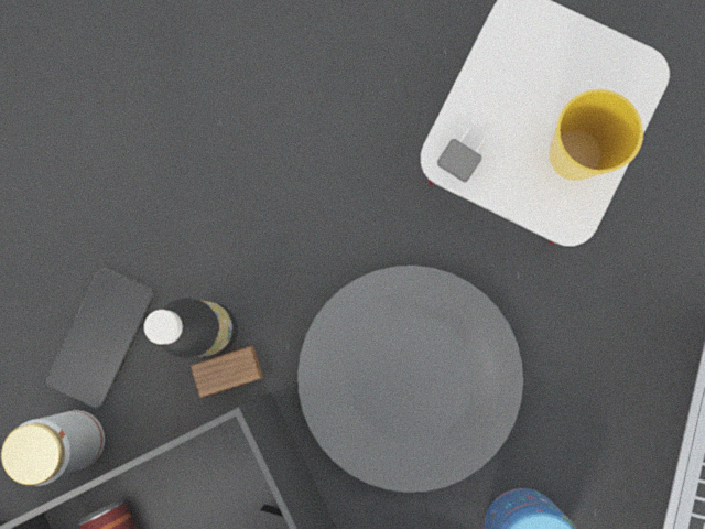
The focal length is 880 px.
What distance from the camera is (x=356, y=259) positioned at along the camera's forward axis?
1.024 meters

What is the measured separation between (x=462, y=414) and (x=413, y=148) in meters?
0.312

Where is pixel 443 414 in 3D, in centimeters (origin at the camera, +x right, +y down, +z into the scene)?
(10.3, 17.1, 100.2)

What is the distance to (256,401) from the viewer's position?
2.932 ft

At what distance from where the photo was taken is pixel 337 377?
1007 mm

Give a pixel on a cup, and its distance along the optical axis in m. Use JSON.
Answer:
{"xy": [595, 135], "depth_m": 0.880}

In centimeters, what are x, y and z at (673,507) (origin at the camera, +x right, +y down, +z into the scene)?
(28.8, 21.8, 79.3)

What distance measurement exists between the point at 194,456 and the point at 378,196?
0.366 meters

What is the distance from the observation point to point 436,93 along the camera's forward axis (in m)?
1.036

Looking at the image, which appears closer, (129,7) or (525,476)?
(525,476)

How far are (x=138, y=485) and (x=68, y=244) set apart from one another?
0.292m

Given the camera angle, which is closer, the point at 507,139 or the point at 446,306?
the point at 507,139

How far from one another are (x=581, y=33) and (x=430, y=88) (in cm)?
19.9

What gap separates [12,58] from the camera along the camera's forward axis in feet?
3.481

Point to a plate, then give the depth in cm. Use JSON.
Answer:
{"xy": [410, 378], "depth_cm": 100.7}

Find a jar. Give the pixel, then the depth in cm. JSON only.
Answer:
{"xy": [52, 447], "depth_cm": 88.6}

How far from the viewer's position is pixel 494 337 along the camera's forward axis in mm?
994

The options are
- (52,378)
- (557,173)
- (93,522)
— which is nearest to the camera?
(557,173)

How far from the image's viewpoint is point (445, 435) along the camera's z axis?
99.8cm

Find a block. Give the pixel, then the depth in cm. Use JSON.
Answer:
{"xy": [226, 371], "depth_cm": 99.6}

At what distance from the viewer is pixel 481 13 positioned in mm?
1041
